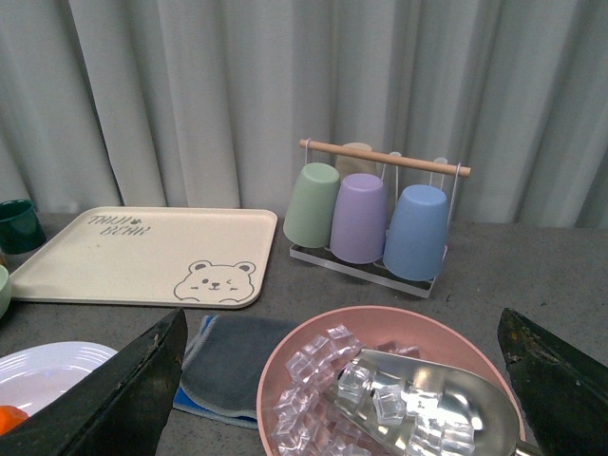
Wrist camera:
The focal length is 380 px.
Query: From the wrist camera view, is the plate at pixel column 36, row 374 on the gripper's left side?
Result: yes
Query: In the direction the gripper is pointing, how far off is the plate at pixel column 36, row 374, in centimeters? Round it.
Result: 20 centimeters in the pointing direction.
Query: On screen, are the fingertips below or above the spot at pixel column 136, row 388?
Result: The fingertips appear above the spot at pixel column 136, row 388 in the image.
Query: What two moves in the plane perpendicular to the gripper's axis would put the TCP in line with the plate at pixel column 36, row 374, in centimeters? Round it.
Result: The gripper should go 30 centimeters left and 27 centimeters down.
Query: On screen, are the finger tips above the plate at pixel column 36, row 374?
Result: Yes.
